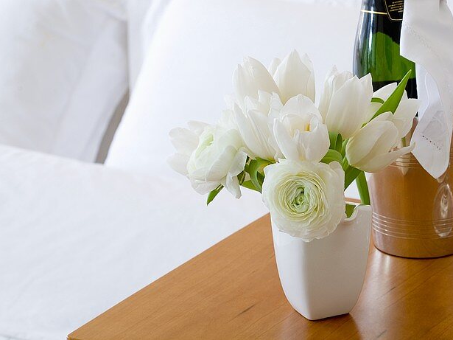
camera-to-knotted napkin on bottle located at (421, 18) distance	4.1 feet
the white ceramic vase distance to camera	3.8 feet
the flower bouquet width estimate	0.7 feet
